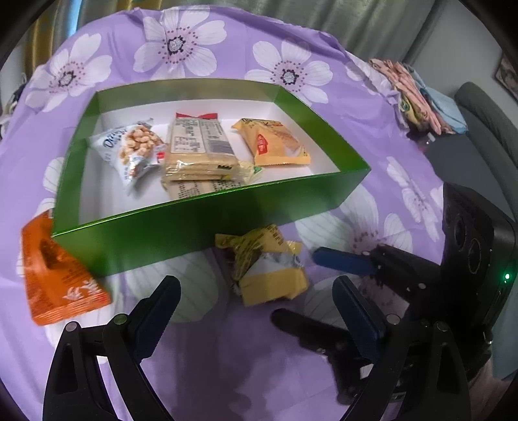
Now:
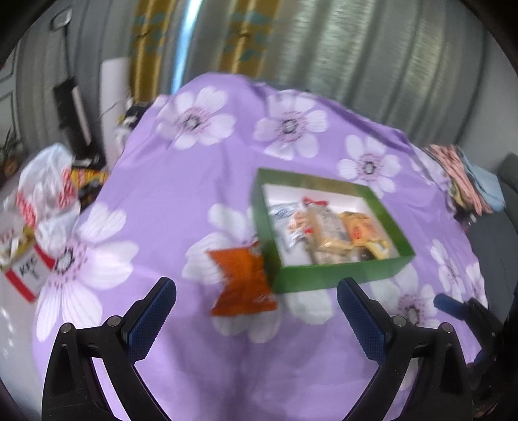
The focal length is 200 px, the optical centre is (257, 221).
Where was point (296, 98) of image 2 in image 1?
[182, 13]
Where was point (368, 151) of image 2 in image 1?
[286, 57]
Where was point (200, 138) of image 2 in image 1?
[72, 91]
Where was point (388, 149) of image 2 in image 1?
[313, 55]
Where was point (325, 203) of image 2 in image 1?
[216, 116]
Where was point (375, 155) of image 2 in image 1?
[296, 62]
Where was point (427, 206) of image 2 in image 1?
[372, 119]
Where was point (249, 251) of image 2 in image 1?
[49, 215]
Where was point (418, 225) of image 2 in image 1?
[365, 139]
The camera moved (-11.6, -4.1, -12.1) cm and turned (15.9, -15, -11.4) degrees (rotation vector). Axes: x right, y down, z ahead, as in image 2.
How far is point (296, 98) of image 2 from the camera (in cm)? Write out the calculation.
Same point in image 1: (182, 13)
Lens distortion: too large to triangulate
Estimated depth: about 51.4 cm
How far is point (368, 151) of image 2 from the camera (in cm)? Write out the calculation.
Same point in image 1: (286, 57)
Lens distortion: too large to triangulate
Estimated depth: about 56.6 cm
